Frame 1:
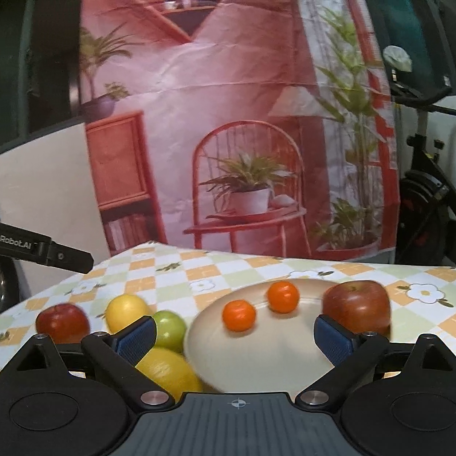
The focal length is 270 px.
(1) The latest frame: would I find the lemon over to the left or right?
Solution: left
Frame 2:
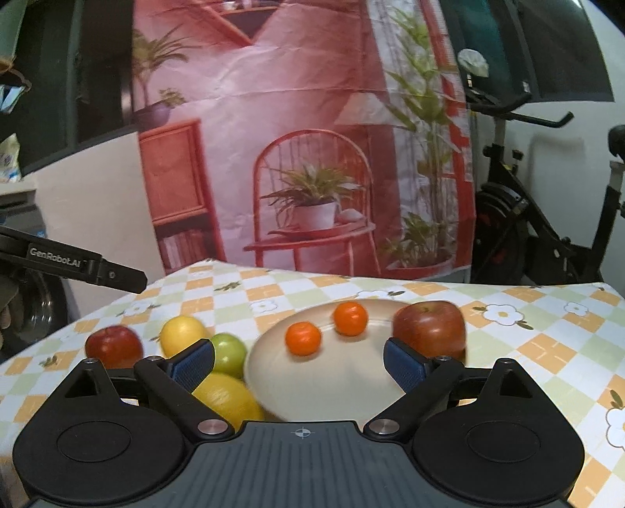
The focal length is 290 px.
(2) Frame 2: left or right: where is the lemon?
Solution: left
